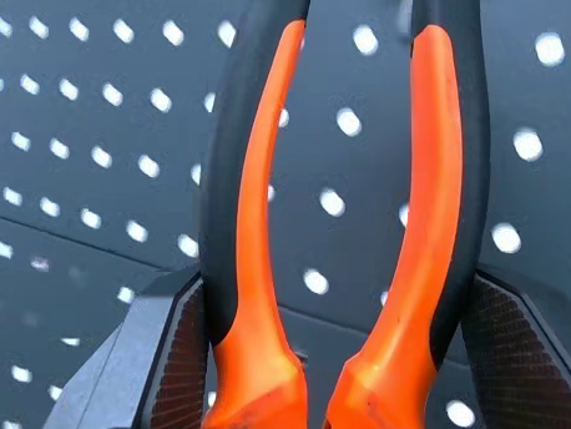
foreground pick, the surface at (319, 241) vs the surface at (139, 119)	the surface at (319, 241)
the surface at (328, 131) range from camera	0.15 meters
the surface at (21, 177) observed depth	0.19 meters
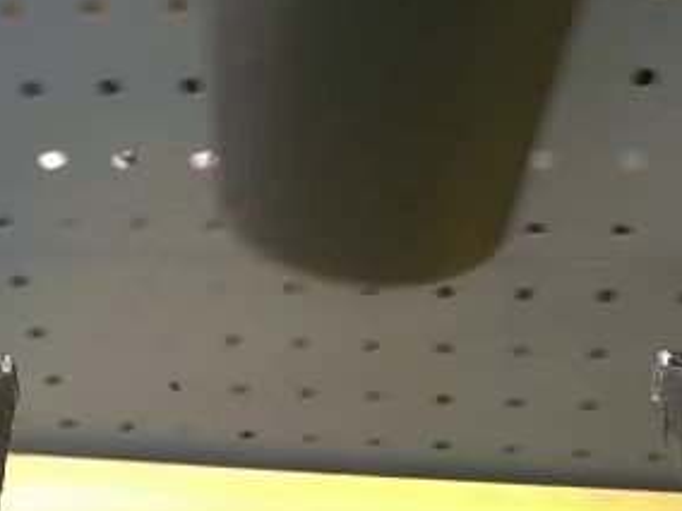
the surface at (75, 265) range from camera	0.29 meters
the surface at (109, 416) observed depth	0.33 meters
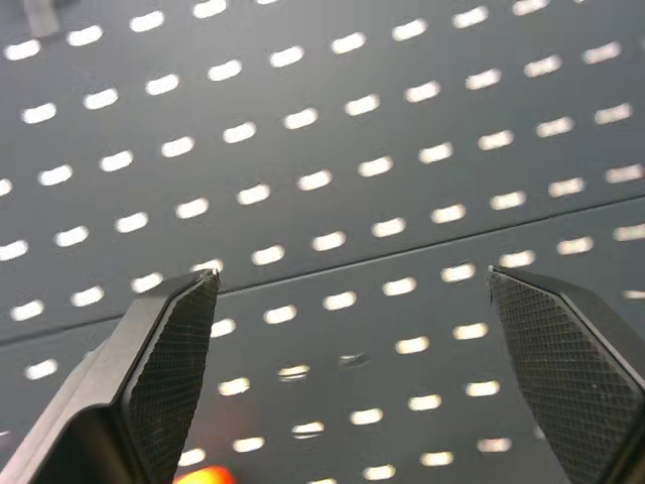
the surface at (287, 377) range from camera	0.16 meters
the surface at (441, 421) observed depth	0.16 meters
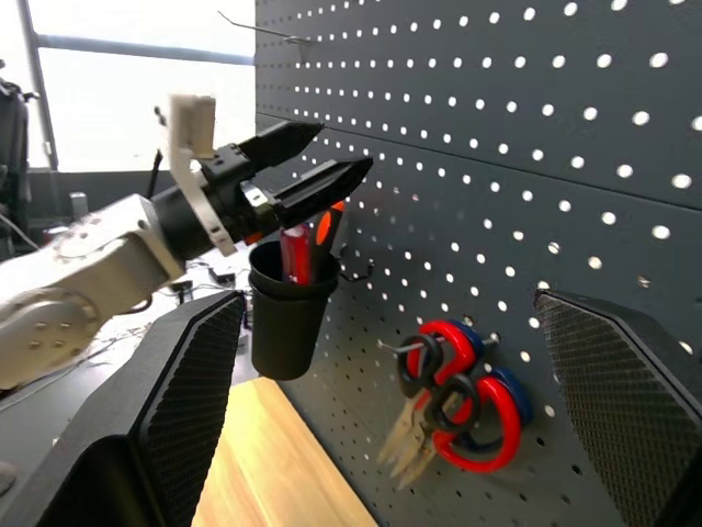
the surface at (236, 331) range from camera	0.10 meters
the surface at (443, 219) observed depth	0.29 meters
